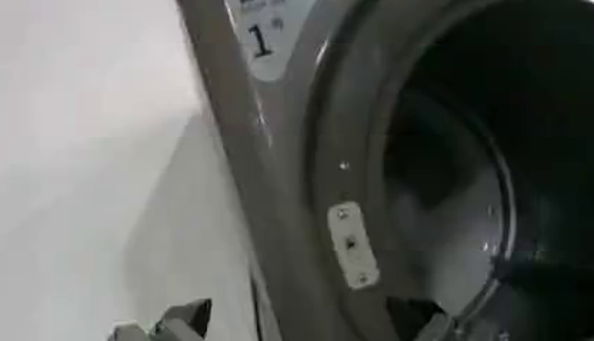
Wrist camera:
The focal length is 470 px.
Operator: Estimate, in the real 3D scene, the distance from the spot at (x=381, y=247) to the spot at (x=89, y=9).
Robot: 117.1 cm.
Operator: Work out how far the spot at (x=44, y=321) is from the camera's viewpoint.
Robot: 117.9 cm.
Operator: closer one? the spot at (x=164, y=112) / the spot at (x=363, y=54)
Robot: The spot at (x=363, y=54).
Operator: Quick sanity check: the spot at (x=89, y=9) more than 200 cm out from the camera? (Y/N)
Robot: N.
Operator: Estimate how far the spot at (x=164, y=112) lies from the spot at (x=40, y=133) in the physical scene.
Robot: 33.5 cm.
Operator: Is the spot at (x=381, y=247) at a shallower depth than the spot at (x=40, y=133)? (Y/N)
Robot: Y.
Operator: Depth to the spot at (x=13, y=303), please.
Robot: 117.9 cm.
